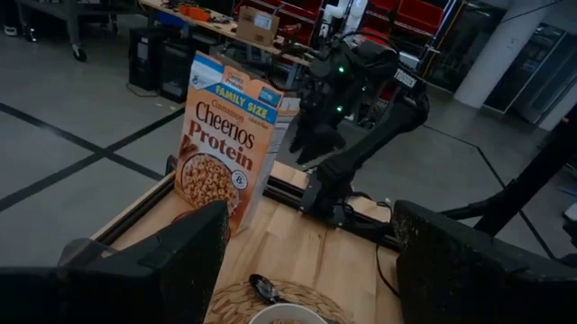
L/R of the white bowl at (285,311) w.r.t. gripper = left
approach-axis distance from fingertips to the white bowl (centimeters) = 25.5
Tool tip up/down in camera frame to the white bowl = down
